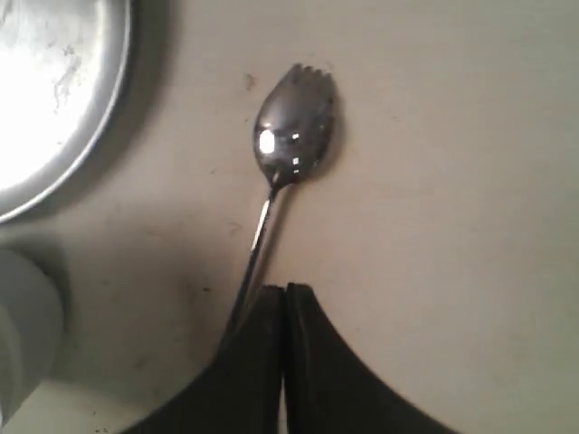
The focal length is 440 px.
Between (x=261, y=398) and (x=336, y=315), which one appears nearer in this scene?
(x=261, y=398)

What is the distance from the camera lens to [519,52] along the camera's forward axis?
0.723ft

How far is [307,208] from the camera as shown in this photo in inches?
9.57

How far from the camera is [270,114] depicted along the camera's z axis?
236 mm

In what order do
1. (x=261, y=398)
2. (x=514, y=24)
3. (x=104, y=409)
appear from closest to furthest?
(x=261, y=398)
(x=514, y=24)
(x=104, y=409)

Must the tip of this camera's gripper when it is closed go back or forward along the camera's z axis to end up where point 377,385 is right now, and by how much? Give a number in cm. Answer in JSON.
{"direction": "back", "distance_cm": 4.8}

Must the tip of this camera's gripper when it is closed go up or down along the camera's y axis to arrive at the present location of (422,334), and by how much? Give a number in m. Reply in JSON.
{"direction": "down", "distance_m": 0.045}

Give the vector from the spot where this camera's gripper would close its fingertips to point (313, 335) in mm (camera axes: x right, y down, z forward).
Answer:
(6, -4, -32)

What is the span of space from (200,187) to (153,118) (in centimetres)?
4.6

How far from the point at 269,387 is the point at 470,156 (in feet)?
0.62

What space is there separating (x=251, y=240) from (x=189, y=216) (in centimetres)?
3.8

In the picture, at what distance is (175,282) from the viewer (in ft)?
0.86

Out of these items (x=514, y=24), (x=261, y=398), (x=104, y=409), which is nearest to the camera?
(x=261, y=398)

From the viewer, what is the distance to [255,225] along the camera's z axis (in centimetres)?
24.9

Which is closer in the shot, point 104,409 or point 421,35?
point 421,35

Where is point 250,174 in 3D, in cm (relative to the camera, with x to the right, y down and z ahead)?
(-2.1, -1.1, 24.6)

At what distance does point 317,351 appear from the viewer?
0.08m

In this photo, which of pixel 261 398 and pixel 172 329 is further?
pixel 172 329

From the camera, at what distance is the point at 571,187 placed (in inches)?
8.80

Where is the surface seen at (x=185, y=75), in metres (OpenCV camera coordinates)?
(-0.056, -0.065, 0.245)

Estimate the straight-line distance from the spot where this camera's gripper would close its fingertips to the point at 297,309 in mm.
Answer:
22

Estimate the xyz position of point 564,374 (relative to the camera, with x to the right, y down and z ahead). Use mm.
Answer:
(145, 95, 236)

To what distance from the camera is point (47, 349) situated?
0.793 feet

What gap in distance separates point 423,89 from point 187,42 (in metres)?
0.13

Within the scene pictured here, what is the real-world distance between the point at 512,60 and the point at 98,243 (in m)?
0.25

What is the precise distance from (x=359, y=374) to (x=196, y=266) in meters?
0.19

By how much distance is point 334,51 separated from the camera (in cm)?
23.2
